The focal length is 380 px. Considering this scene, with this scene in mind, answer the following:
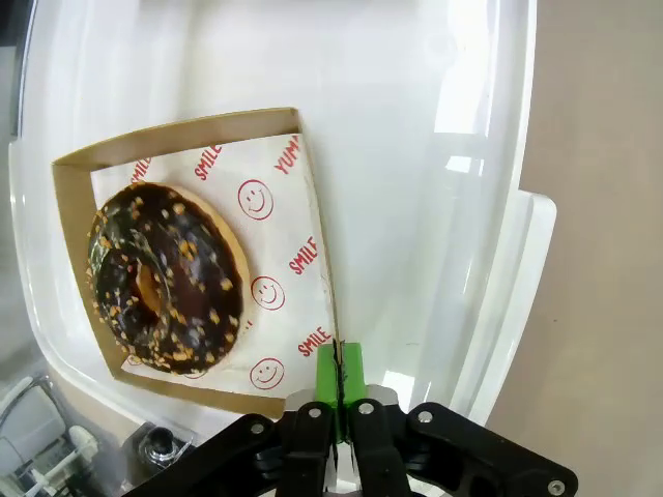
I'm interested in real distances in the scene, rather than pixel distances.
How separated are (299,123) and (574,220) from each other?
0.401ft

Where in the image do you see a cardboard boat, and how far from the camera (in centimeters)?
(73, 182), 16.5 centimeters

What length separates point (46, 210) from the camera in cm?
20.4

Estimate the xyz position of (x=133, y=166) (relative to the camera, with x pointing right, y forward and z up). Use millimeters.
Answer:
(-97, 164, 43)

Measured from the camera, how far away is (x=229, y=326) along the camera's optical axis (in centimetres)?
14.9

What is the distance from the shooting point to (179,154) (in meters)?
0.154

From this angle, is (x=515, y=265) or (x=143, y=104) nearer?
(x=515, y=265)

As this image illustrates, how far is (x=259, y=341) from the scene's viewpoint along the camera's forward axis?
0.167 meters

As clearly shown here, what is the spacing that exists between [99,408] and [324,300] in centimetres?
25.8

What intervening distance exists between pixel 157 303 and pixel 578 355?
0.200 m

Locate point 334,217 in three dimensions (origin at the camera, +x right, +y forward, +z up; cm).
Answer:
(0.2, 15.7, 1.5)

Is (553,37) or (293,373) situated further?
(293,373)

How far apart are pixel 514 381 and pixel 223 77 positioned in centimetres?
20.1

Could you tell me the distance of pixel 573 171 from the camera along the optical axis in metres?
0.132

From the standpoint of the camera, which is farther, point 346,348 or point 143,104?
point 143,104

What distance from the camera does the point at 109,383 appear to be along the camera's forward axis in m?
0.219

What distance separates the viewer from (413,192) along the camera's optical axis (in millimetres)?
146

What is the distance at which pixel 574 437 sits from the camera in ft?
0.536
